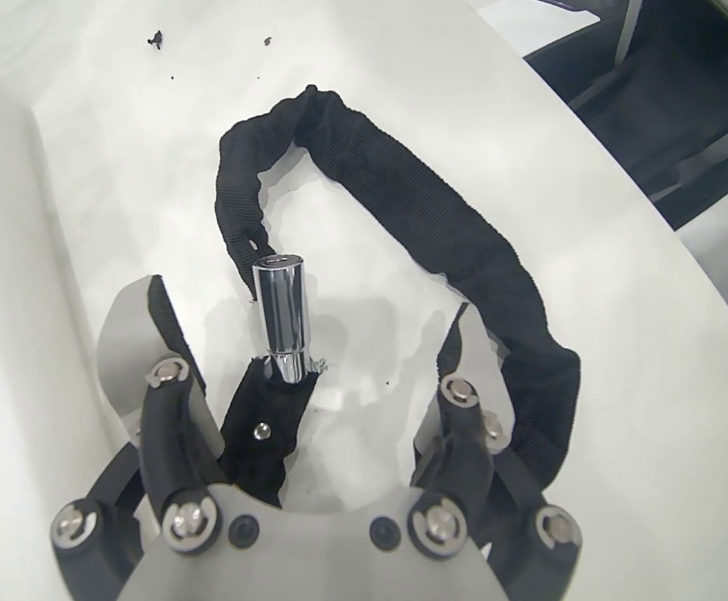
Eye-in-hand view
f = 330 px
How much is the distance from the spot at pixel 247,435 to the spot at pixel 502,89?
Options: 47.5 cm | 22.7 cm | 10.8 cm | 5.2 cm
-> 22.7 cm
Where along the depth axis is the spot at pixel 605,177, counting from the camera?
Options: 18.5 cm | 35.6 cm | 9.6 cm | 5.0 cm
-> 18.5 cm
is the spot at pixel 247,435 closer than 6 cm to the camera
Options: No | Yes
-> No
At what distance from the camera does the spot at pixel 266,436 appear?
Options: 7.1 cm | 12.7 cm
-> 12.7 cm
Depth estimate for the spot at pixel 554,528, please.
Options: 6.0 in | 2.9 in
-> 2.9 in
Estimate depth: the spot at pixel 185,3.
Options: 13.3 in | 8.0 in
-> 8.0 in
